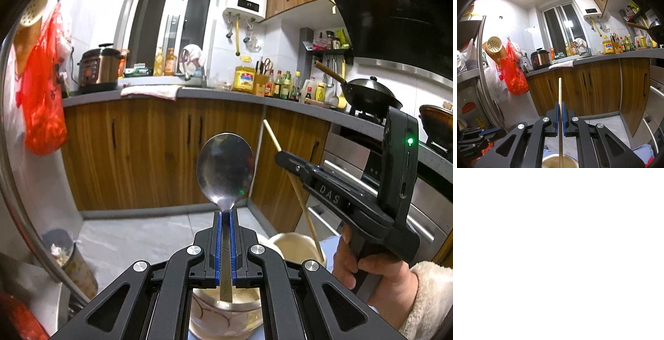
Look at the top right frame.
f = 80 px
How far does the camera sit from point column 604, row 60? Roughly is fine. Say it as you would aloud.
Six hundred ninety-three millimetres.
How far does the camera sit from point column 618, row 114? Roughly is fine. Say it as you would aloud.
Eight hundred one millimetres.
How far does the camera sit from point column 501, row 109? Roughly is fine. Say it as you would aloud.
Six hundred forty-four millimetres.
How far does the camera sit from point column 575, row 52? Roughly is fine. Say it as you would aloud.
One thousand three hundred eighteen millimetres.
